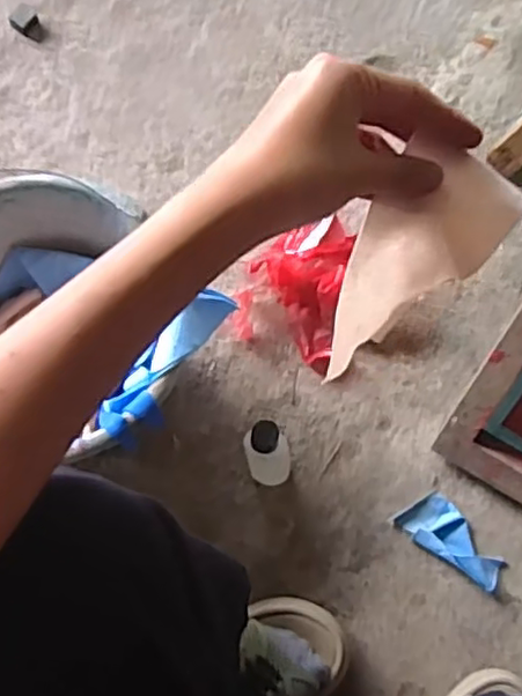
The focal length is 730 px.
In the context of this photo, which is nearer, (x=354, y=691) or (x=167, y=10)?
(x=354, y=691)

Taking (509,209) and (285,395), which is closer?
(509,209)

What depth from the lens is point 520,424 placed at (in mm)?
687

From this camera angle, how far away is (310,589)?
66.6 cm

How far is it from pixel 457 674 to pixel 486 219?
1.483ft

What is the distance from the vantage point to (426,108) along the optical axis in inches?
13.68

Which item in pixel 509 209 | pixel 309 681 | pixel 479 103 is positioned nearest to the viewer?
pixel 509 209

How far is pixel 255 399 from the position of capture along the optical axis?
0.737 meters

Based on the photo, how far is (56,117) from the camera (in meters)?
0.878

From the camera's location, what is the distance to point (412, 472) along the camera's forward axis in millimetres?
706

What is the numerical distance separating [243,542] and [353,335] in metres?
0.280

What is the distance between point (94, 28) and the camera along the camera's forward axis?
91.8 cm

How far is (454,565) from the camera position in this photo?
66.6 cm

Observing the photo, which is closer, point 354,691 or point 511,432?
point 354,691

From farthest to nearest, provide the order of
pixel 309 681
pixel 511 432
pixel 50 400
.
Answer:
pixel 511 432, pixel 309 681, pixel 50 400

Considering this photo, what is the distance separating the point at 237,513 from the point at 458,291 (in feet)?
1.086

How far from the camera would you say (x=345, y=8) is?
36.53 inches

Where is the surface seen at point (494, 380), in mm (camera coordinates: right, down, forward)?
(205, 30, 642)

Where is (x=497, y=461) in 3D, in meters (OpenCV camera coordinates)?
(0.219, 0.106, 0.666)

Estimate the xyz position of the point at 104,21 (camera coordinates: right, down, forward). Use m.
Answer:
(-0.182, -0.375, 0.921)

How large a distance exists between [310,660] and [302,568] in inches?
3.73

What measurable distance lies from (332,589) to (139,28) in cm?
68.0

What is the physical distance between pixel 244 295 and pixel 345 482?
0.211 meters
